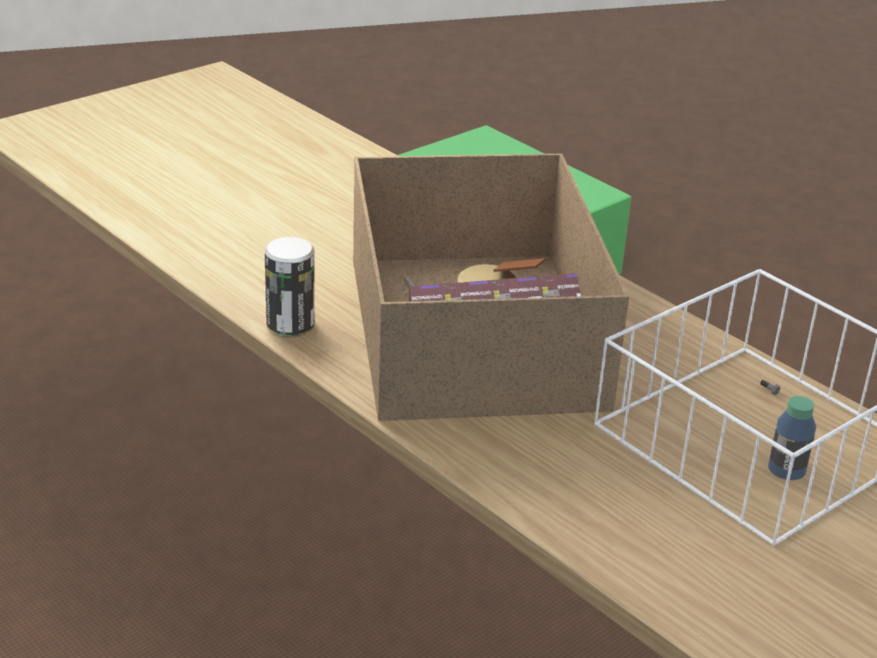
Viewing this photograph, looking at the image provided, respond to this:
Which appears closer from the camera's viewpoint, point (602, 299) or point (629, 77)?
point (602, 299)

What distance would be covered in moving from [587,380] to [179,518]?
4.283ft

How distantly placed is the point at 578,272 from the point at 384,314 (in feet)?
1.233

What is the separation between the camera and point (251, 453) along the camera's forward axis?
117.91 inches

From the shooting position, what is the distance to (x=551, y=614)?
2.622 meters

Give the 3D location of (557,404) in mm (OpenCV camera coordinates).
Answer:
(150, 95, 1767)

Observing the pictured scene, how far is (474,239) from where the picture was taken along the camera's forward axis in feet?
6.822

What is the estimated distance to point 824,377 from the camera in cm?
334.0

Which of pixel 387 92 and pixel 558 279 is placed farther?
pixel 387 92

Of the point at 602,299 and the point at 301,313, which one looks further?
the point at 301,313

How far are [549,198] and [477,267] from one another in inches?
6.28

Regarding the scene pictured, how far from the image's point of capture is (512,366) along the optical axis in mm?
1726

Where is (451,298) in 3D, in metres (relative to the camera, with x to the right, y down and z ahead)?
(0.017, -0.039, 1.791)

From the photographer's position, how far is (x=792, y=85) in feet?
16.026

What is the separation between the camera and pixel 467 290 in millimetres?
1798

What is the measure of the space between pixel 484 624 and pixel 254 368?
0.958m

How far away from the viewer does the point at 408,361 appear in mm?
1702

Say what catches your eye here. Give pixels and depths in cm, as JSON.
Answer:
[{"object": "bottle", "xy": [793, 438], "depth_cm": 164.8}, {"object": "can", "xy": [289, 286], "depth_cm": 185.0}]
